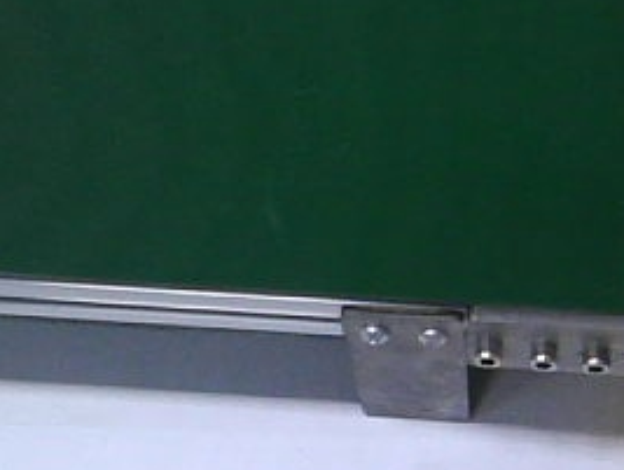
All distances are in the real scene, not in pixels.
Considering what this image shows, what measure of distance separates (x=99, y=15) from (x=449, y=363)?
0.492 feet

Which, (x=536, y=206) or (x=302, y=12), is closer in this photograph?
(x=536, y=206)

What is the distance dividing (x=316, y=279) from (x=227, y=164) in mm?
45

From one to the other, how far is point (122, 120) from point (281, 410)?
0.332 feet

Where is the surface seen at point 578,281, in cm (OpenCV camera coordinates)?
(7.0, 1.2, 29.6)

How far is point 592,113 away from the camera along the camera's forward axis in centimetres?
32.3

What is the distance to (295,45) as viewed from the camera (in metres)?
0.35

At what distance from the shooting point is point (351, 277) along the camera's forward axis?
30.5 cm

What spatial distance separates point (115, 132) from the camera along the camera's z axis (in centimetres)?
33.8

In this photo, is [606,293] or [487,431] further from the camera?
[487,431]

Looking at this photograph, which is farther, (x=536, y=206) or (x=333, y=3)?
(x=333, y=3)

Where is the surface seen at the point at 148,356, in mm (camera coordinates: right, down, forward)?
(-53, 40, 379)

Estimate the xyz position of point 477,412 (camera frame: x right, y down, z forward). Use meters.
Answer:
(0.052, 0.056, 0.356)

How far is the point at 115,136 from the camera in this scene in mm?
337

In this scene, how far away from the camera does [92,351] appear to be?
0.38m

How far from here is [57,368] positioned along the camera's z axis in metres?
0.38

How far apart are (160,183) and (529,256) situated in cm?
10.5

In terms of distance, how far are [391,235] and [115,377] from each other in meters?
0.12

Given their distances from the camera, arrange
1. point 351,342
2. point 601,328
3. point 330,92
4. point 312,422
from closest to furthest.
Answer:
1. point 601,328
2. point 351,342
3. point 330,92
4. point 312,422

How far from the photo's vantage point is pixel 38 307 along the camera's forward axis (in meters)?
0.32

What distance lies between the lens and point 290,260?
310 millimetres

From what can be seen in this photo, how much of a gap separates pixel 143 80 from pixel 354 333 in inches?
3.93

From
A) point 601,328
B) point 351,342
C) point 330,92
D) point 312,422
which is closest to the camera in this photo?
point 601,328
